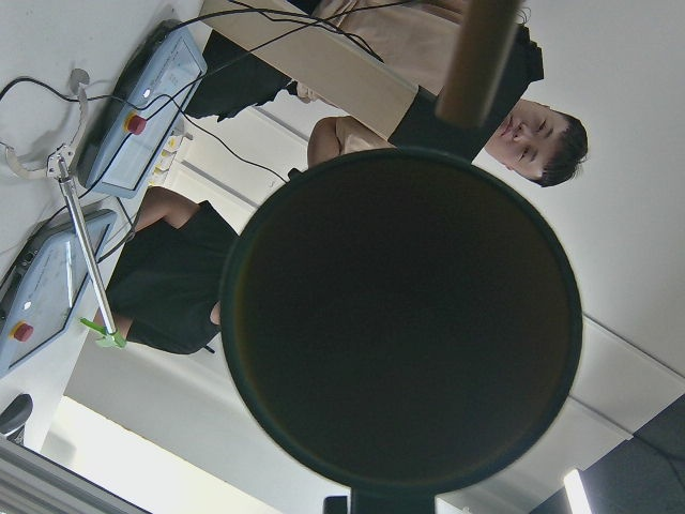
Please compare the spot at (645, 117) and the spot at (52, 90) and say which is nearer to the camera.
the spot at (52, 90)
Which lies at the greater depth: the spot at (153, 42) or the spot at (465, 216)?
the spot at (153, 42)
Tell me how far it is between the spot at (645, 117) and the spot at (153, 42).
roughly 200.0cm
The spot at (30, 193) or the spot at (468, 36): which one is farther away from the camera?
the spot at (30, 193)
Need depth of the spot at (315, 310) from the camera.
roughly 16.0cm
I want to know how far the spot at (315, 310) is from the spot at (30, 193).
roughly 67.1cm
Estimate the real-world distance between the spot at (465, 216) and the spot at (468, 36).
roughly 6.1cm
